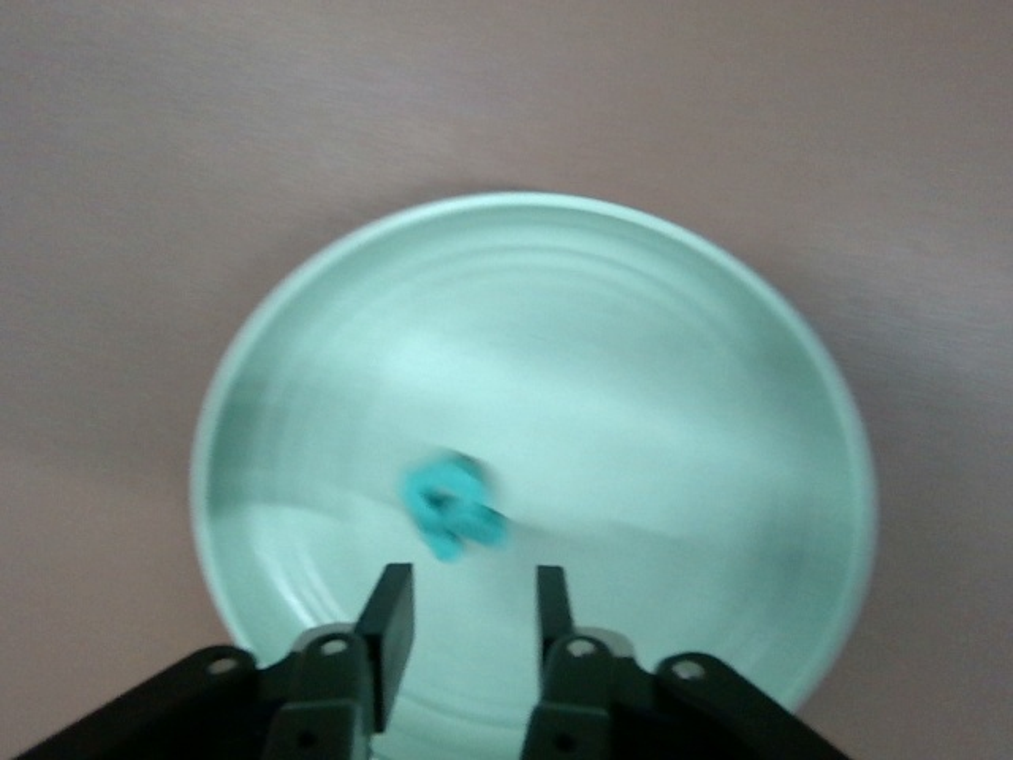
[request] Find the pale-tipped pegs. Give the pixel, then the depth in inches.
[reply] Not visible.
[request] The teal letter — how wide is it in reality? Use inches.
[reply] 1.0
